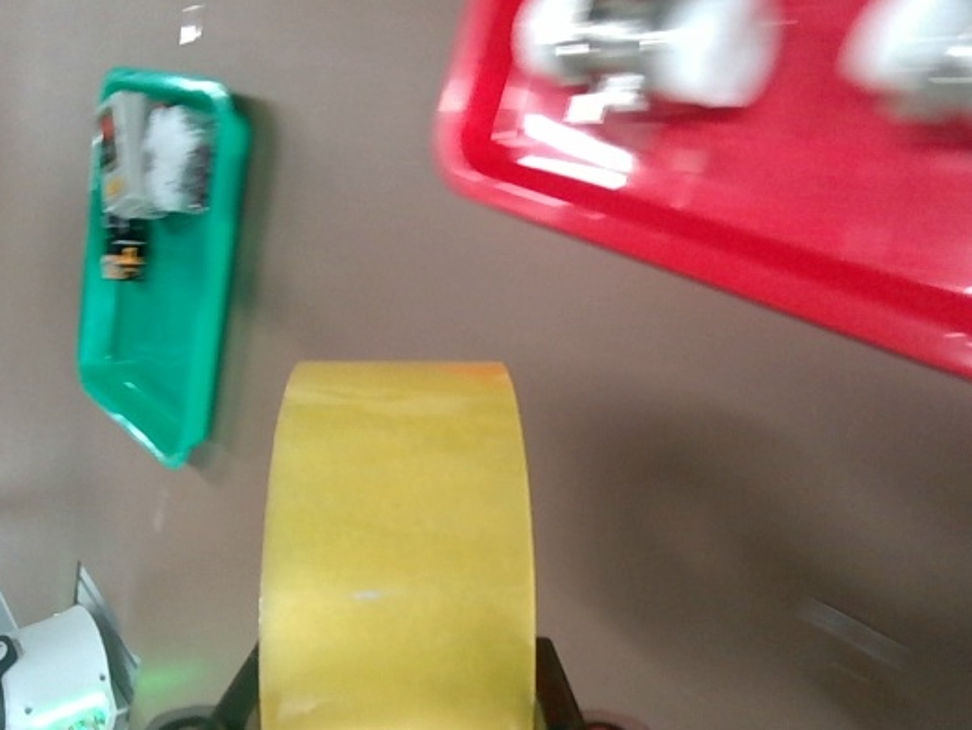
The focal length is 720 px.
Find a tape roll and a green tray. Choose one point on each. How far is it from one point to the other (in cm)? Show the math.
Tape roll: at (394, 647), depth ≈ 13.2 cm
Green tray: at (148, 339), depth ≈ 73.0 cm
Offset in the image plane ≈ 32.9 cm
Depth offset = 73.0 - 13.2 = 59.8 cm
Total distance = sqrt(offset in the image plane^2 + depth offset^2) = sqrt(32.9^2 + 59.8^2) = 68.3 cm
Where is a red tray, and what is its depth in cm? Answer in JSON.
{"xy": [867, 226], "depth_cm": 27.7}
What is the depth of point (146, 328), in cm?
73.1
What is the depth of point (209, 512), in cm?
66.2
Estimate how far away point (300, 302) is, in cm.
54.6
